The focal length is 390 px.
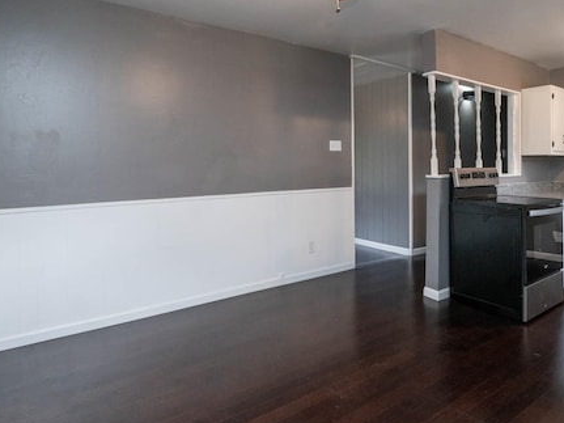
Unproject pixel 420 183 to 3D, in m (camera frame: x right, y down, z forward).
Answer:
(1.91, -0.38, 5.39)

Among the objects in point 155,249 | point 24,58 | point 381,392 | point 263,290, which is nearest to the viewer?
point 381,392

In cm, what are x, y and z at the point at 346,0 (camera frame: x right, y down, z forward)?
(47, -155, 285)

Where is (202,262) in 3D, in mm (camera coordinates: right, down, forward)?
(-706, 448, 3432)

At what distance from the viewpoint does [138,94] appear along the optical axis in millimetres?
3014

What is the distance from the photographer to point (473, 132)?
473 cm

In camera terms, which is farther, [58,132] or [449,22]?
[449,22]

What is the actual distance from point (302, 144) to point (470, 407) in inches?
109

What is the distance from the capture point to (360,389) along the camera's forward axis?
2116 mm

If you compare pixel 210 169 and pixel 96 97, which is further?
pixel 210 169

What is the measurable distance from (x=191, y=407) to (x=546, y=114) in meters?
4.35

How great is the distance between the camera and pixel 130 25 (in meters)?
2.95

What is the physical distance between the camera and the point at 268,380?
7.27 ft

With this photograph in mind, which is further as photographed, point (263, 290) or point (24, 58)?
point (263, 290)

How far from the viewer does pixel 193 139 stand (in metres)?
3.31

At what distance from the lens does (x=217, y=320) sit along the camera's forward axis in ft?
10.1

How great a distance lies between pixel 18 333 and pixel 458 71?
4.07 metres

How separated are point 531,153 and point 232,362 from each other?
3.86 meters

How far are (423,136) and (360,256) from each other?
185cm

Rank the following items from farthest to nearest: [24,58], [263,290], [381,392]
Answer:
1. [263,290]
2. [24,58]
3. [381,392]

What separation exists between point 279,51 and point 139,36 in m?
1.36

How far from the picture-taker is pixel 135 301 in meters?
3.09

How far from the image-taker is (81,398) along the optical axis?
2.05 metres
